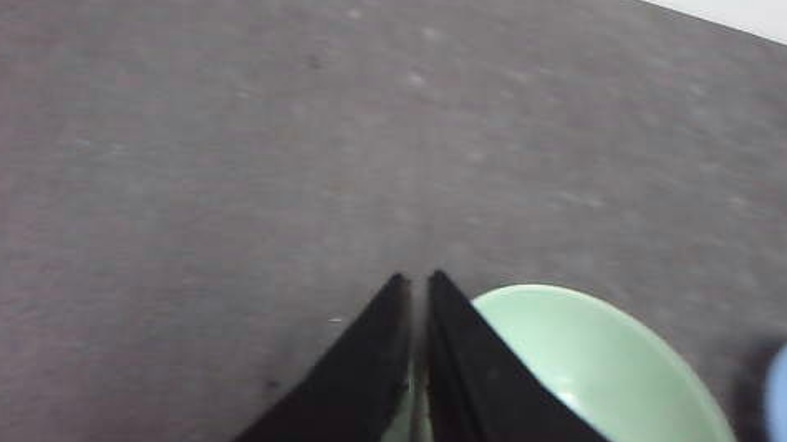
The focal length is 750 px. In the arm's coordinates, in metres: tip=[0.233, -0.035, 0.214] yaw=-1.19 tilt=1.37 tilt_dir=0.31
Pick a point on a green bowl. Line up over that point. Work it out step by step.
Green bowl: pixel (607, 388)
Where the gripper would land: below the image
Offset right in the image ≈ 0.149 m
Offset up in the image ≈ 0.140 m
Image right, in the arm's axes = (cos(yaw), sin(yaw)) = (cos(-1.19), sin(-1.19)) = (0.372, -0.928)
Image up, in the arm's axes = (-sin(yaw), cos(yaw)) = (0.928, 0.372)
Move = offset right × image right + offset up × image up = 0.149 × (0.372, -0.928) + 0.140 × (0.928, 0.372) = (0.185, -0.086) m
New position = tip + move = (0.233, -0.035) + (0.185, -0.086) = (0.418, -0.121) m
Length of the move = √(0.185² + (-0.086)²) = 0.204 m
Lined up to begin with (within 0.02 m)? 0.204 ≥ 0.02, so no
